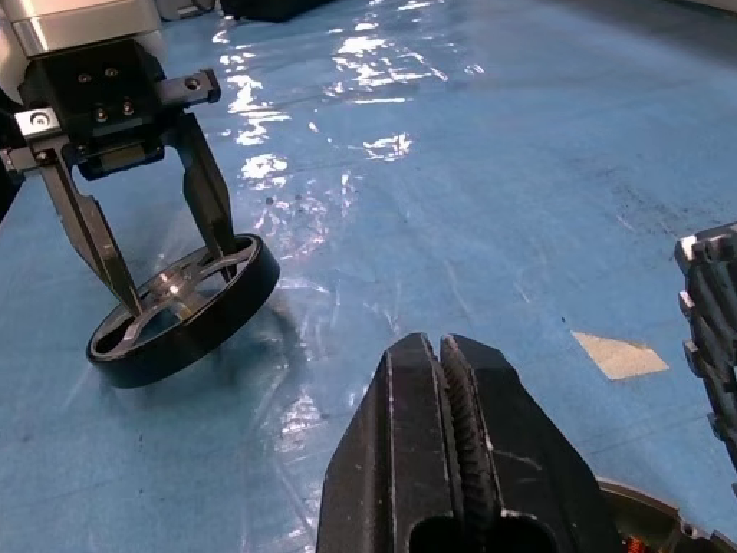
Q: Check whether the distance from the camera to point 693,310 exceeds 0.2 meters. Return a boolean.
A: False
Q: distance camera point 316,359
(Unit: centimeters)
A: About 23.1 centimeters
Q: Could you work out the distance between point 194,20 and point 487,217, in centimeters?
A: About 65.6 centimeters
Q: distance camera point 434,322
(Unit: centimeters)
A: About 24.4 centimeters
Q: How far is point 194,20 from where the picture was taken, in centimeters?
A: About 79.1 centimeters
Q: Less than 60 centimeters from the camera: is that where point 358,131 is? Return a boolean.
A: True
